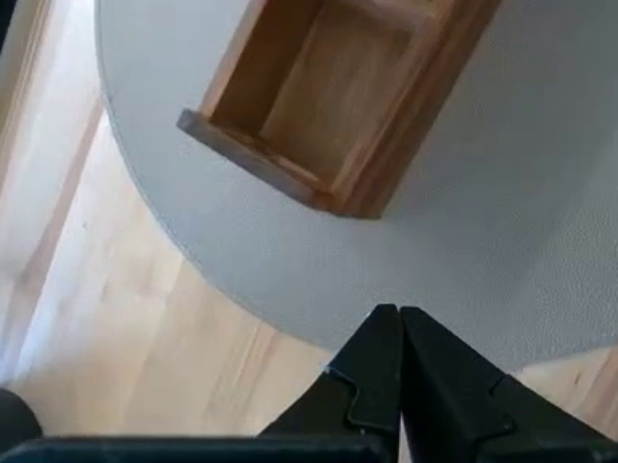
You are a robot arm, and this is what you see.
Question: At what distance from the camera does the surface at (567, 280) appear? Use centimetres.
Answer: Roughly 20.4 cm.

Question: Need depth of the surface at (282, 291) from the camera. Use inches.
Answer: Roughly 10.3 in.

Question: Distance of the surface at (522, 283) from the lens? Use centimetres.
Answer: Roughly 21.2 cm.

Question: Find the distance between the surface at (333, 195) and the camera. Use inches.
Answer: Roughly 7.9 in.

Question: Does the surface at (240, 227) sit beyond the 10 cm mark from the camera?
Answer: Yes.

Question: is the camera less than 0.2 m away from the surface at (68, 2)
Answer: No.

